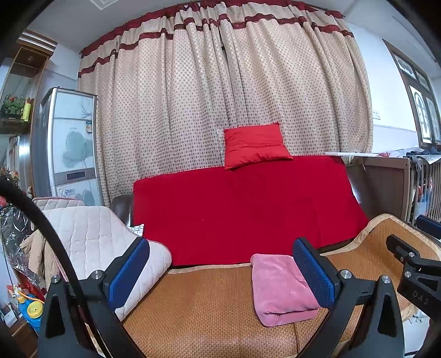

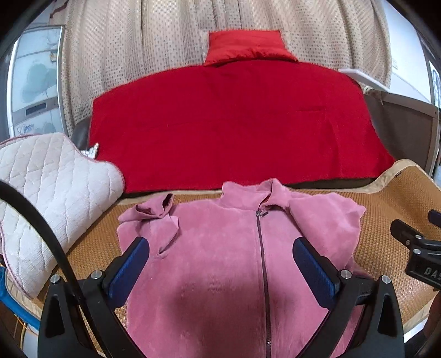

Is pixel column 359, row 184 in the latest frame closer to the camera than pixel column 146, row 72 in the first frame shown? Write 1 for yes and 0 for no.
1
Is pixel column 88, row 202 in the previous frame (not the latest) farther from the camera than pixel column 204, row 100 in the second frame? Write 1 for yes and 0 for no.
1
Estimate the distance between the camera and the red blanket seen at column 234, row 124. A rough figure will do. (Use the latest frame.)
approx. 53 cm
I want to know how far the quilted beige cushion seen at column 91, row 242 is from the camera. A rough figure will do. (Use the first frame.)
approx. 58 cm
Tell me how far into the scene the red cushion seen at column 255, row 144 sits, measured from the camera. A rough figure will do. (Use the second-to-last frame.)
approx. 97 cm
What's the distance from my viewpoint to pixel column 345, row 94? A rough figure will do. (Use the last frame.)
approx. 51 cm
